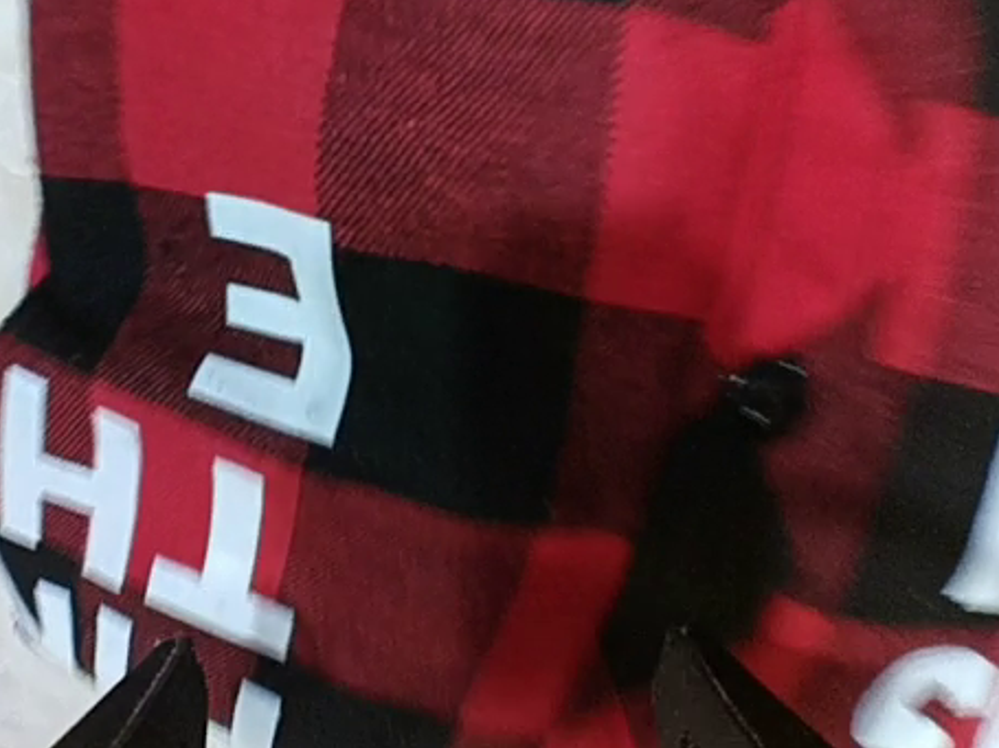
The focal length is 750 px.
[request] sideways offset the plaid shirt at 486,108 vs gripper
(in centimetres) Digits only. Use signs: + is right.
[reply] +0.8
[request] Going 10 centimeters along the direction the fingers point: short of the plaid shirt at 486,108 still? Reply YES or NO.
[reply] NO
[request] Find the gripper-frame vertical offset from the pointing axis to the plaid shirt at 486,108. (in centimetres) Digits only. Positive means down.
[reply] -6.8
